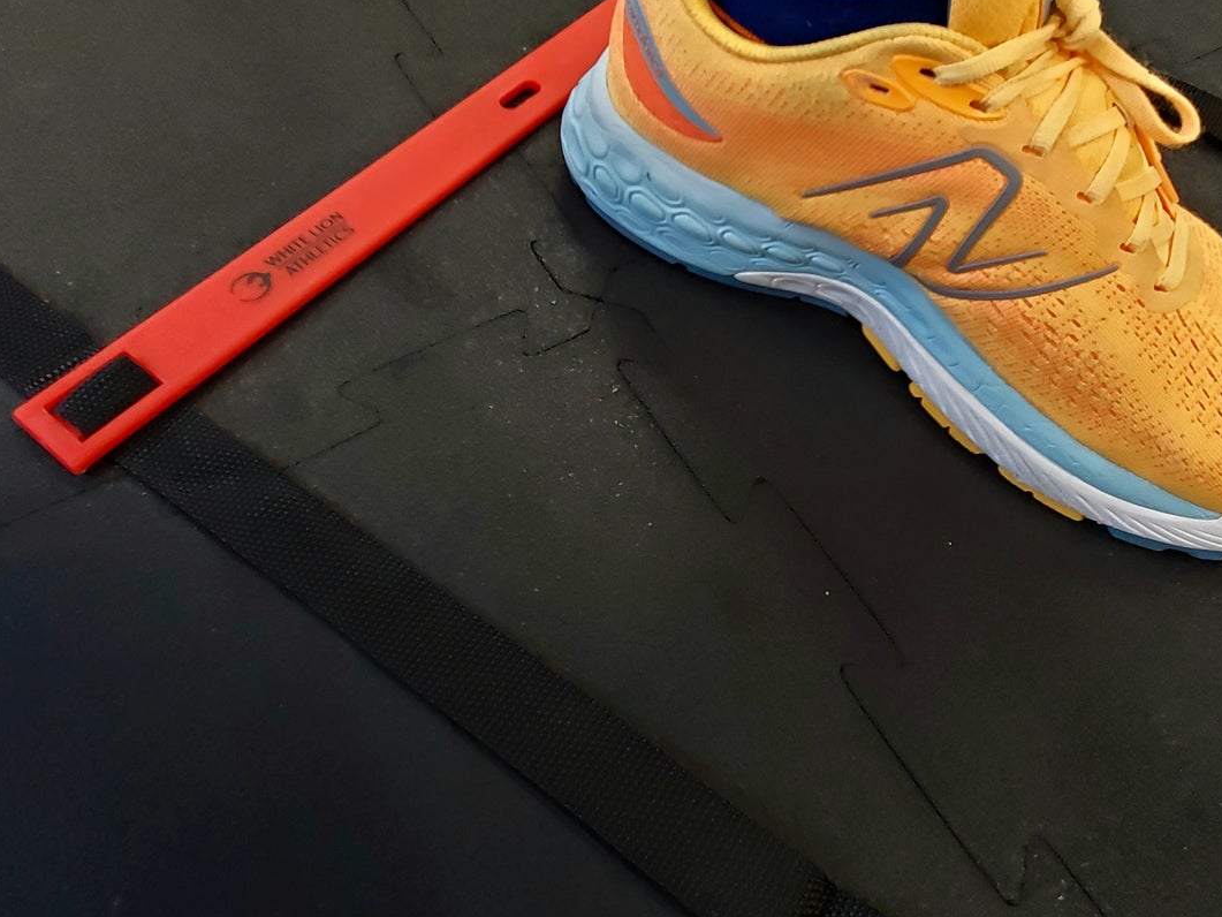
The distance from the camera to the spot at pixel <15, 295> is 15.8 inches.
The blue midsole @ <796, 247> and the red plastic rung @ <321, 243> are 6.0 inches apart.
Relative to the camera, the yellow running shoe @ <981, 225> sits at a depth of 14.5 inches.
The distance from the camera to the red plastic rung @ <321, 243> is 16.5 inches.
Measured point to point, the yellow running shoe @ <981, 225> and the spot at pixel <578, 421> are 5.2 inches apart.
